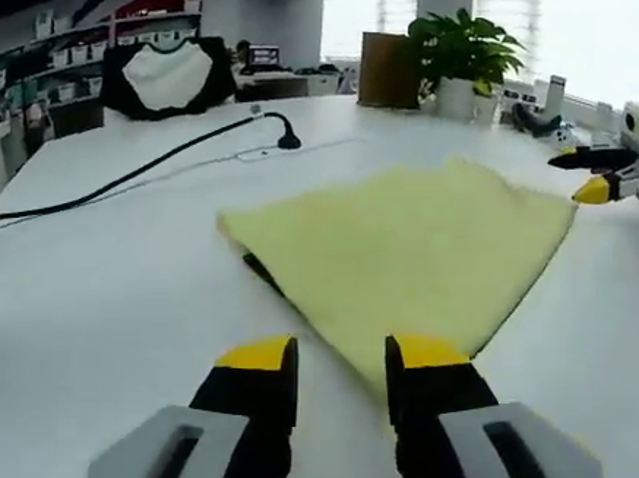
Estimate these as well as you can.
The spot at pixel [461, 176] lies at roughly 373 mm from the camera.
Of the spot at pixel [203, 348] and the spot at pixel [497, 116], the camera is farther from the spot at pixel [497, 116].
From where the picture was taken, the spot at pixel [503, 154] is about 505 mm away.
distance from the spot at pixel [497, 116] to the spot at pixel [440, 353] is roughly 1084 mm
